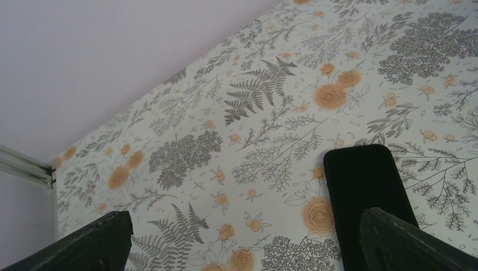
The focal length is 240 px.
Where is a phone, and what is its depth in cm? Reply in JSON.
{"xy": [362, 177], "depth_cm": 27.5}
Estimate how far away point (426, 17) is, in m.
0.375
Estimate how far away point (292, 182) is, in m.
0.310
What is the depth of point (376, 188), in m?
0.265
